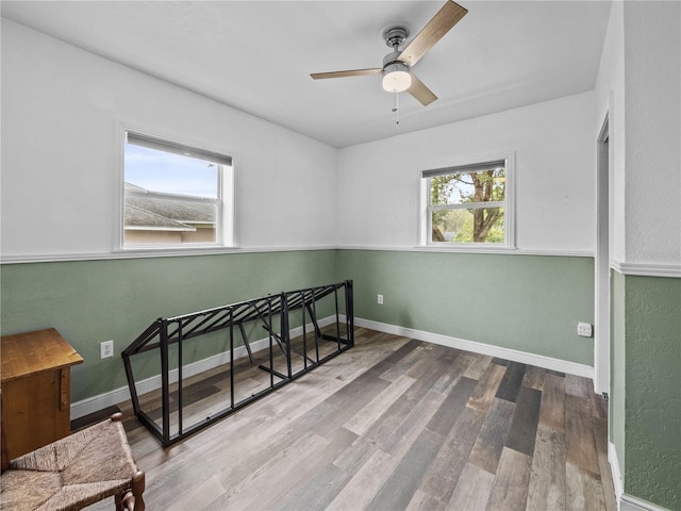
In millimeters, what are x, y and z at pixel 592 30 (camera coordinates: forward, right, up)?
(1853, 1564, 1399)

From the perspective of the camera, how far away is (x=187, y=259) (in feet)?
8.68

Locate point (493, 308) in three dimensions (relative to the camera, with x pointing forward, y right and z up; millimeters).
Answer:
(3094, 1585, -547)

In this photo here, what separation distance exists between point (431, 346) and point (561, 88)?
2.72 meters

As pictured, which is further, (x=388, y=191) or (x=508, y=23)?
(x=388, y=191)

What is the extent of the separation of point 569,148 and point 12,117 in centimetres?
413

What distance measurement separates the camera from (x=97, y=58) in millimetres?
2104

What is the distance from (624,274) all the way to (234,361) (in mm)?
2979

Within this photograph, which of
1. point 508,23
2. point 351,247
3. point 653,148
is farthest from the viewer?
point 351,247

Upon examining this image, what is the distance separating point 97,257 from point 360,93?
8.07 feet

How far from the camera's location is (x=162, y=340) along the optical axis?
1746 millimetres

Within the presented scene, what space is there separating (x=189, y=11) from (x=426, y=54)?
1.53 m

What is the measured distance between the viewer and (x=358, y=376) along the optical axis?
265 cm

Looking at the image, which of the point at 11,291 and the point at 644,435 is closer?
the point at 644,435

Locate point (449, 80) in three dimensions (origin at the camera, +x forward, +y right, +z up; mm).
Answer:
(2439, 892, 1432)

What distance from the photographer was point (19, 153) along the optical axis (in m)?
1.82

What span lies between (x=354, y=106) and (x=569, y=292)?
2.65m

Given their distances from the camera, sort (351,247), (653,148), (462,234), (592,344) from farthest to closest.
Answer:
(351,247)
(462,234)
(592,344)
(653,148)

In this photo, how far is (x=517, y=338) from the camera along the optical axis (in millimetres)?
2959

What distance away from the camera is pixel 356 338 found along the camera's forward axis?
3.65m

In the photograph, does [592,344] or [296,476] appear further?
[592,344]

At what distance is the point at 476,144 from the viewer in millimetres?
3156

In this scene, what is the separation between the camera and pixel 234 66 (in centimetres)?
224
